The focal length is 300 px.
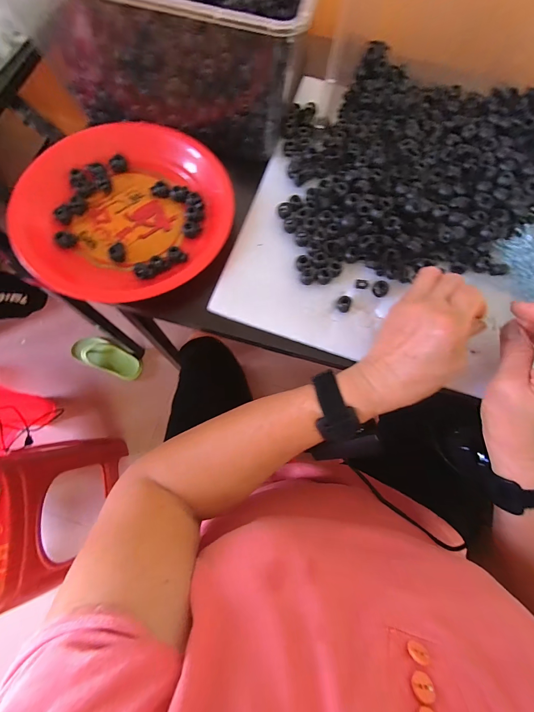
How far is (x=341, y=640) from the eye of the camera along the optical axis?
0.17 meters

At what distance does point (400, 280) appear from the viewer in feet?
1.08

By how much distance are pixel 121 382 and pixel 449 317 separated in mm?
999

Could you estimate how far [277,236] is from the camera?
1.116 ft

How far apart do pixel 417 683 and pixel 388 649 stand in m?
0.02

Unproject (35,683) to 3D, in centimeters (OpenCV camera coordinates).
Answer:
(-10.7, 15.1, 14.0)

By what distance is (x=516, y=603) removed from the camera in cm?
23.4

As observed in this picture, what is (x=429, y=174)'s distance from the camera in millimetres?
359

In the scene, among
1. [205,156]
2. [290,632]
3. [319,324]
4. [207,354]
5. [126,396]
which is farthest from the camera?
[126,396]

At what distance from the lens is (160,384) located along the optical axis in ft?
3.46

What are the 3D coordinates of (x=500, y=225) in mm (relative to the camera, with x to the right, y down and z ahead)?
(262, -147, 340)

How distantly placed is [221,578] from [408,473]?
1.906ft

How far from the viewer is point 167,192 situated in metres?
0.35

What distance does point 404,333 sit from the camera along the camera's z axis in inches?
10.33

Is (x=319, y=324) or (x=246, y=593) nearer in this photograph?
(x=246, y=593)

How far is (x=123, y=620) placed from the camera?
16.3 cm

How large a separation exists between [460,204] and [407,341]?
0.20 m

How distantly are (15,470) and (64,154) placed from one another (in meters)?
0.57

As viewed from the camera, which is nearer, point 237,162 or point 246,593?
point 246,593

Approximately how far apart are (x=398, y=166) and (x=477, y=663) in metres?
0.44

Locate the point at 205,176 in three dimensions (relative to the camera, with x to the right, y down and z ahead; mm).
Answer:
(-73, -211, 357)

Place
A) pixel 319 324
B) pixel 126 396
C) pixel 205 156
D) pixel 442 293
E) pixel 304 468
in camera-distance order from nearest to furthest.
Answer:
pixel 442 293 < pixel 319 324 < pixel 205 156 < pixel 304 468 < pixel 126 396

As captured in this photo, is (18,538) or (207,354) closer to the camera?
(18,538)
